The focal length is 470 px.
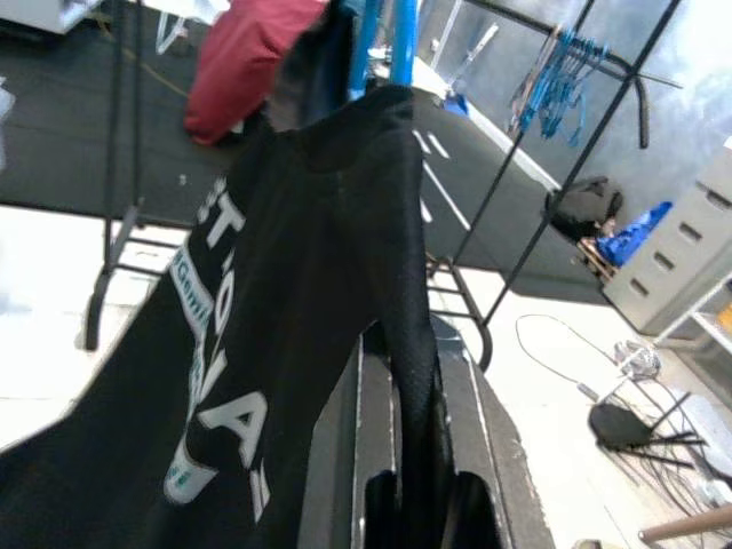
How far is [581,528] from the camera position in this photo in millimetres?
1097

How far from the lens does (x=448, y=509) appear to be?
0.209ft

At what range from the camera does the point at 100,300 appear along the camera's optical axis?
3.278 ft

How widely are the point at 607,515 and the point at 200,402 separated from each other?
51.38 inches

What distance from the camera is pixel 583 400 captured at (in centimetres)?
147.2

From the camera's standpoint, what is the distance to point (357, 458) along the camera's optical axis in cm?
6.3

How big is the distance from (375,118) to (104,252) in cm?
106.9

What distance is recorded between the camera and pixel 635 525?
1162 mm

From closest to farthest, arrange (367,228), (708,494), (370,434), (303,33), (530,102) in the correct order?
(370,434), (367,228), (303,33), (530,102), (708,494)

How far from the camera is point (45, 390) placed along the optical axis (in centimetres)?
91.1

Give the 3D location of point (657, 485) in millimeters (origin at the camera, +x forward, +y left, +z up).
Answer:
(1296, -804, -608)

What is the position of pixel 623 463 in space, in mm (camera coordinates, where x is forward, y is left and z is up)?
(1315, -722, -555)

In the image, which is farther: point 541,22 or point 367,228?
point 541,22

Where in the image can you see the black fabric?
(299, 287)

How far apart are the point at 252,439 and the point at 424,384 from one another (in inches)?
4.58

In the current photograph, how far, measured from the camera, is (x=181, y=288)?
10.01 inches

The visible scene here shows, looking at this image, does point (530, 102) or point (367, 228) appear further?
point (530, 102)

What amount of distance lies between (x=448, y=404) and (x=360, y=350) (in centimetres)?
1.7
